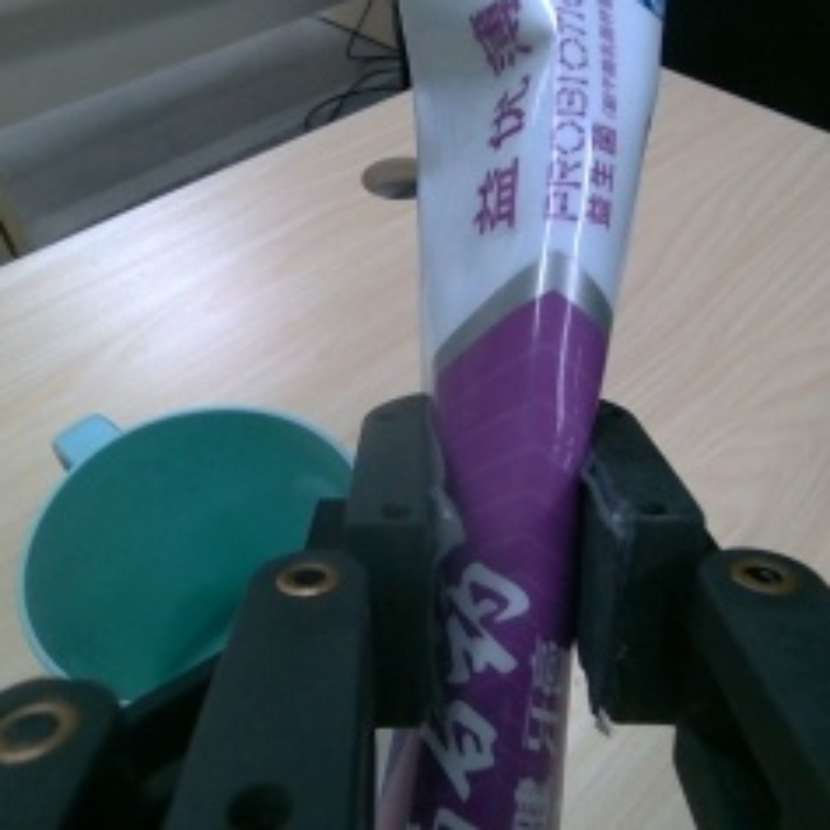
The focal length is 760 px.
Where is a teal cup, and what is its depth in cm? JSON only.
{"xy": [190, 492], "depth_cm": 22.0}
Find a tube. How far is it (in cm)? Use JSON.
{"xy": [530, 61], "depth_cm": 9.3}
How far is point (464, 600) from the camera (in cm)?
8.6
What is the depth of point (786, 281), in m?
0.407
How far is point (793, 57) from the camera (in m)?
0.731
